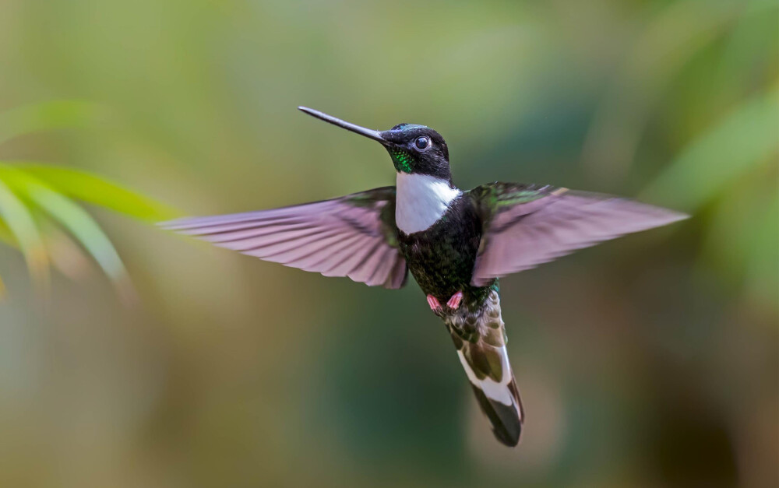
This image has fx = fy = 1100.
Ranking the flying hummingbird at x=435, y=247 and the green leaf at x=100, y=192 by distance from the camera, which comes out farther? the green leaf
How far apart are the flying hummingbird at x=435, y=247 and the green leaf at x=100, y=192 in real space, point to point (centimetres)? 11.3 centimetres
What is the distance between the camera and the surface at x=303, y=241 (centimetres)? 27.5 centimetres
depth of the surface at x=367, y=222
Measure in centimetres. 28.5 centimetres
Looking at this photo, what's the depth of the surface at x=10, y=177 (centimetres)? 30.9 centimetres
